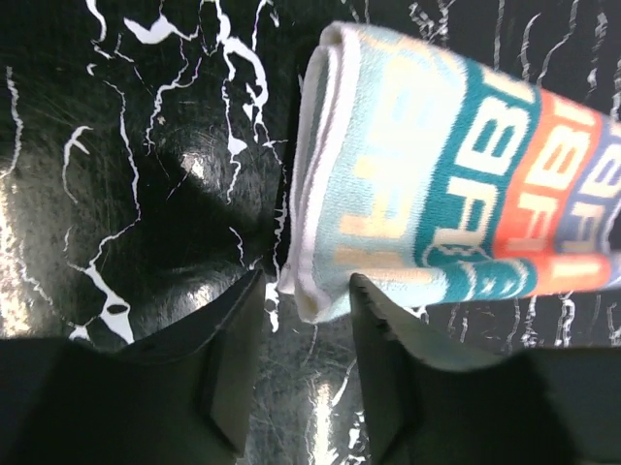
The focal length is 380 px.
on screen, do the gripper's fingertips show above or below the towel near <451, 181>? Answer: The gripper's fingertips appear below the towel near <451, 181> in the frame.
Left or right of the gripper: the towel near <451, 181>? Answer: For the towel near <451, 181>, it's right.
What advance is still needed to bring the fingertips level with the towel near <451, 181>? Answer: 6.5 cm.
